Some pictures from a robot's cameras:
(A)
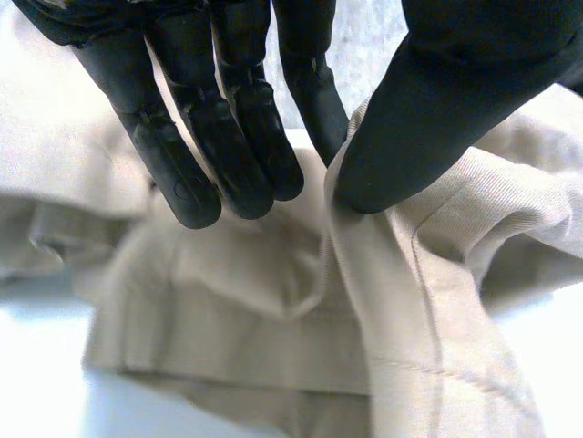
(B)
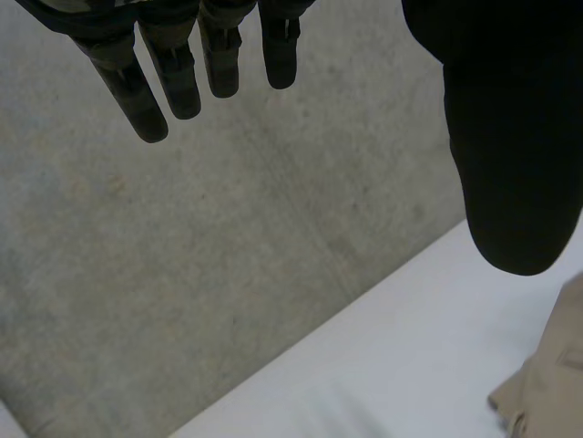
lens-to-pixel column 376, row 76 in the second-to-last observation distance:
27.5 inches.
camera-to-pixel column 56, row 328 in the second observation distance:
22.8 inches.
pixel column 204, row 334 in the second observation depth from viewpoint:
24.8 inches.
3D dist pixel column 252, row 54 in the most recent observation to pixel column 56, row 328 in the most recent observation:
23.0 inches.
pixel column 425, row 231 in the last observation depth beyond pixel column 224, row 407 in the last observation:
5.7 inches.
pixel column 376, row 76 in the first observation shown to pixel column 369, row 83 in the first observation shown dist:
0.7 inches.
